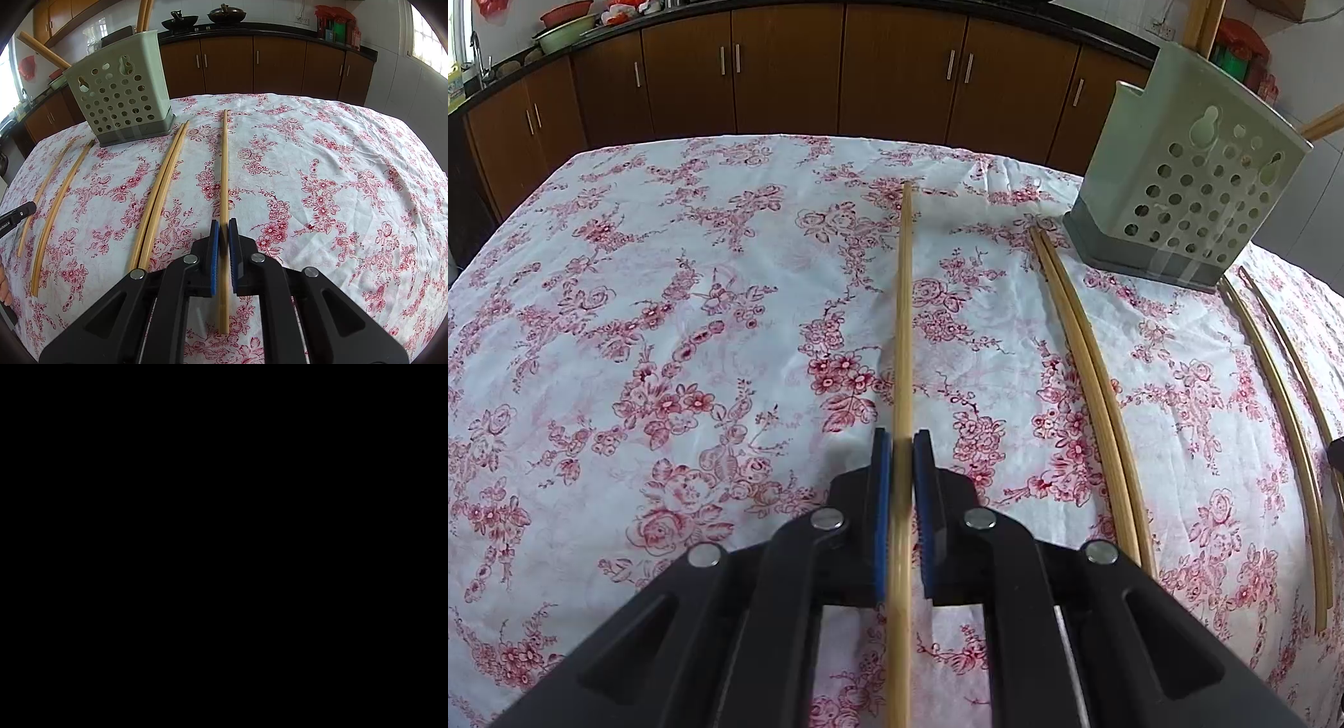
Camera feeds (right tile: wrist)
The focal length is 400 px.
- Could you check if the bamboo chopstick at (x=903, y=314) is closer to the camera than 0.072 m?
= No
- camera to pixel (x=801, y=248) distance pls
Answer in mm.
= 189
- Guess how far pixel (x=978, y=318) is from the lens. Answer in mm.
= 173
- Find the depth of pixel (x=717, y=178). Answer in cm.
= 23
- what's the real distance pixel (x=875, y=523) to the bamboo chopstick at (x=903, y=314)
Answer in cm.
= 10
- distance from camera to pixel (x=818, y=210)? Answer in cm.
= 21
